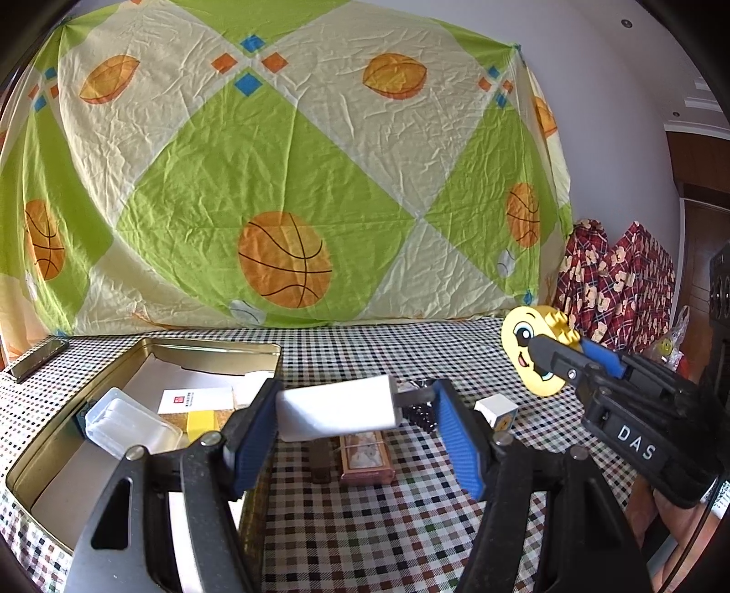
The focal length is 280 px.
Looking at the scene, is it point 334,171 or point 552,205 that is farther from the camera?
point 552,205

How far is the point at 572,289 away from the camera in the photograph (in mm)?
644

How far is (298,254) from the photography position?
1.430 ft

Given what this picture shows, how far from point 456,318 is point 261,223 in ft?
1.41

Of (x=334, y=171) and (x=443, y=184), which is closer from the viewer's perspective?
(x=334, y=171)

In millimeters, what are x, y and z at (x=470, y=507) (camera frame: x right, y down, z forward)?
(87, 149, 161)

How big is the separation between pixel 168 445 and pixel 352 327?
0.39 m

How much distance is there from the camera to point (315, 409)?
0.328 feet

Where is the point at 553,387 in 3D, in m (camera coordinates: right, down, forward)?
(0.119, 0.046, 0.135)

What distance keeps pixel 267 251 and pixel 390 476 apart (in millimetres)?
361

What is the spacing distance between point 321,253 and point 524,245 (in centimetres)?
48.5

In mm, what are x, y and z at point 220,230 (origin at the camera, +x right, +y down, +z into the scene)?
(-212, -127, 384)

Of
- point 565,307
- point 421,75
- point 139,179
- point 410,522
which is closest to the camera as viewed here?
point 410,522

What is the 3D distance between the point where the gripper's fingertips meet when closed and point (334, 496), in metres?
0.11

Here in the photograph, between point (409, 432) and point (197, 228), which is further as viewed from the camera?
point (197, 228)

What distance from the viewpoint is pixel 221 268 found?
40.2 cm

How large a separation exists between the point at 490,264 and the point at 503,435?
0.57m

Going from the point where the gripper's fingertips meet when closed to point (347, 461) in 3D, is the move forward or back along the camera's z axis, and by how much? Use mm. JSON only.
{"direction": "forward", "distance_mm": 65}

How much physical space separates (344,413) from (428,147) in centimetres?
51.4

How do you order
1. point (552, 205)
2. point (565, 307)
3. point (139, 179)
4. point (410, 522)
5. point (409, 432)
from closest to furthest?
point (410, 522) < point (409, 432) < point (139, 179) < point (552, 205) < point (565, 307)

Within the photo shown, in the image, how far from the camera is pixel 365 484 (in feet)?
0.61

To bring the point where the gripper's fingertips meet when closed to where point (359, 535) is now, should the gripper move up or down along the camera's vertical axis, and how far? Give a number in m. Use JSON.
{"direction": "down", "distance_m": 0.115}

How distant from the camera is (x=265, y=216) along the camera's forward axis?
0.40m

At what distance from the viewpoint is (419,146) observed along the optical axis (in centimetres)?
44.4

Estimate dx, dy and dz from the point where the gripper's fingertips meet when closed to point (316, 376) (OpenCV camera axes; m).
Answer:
(-0.052, 0.049, 0.222)

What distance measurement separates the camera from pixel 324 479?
0.627 ft

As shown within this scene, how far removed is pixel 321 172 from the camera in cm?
40.7
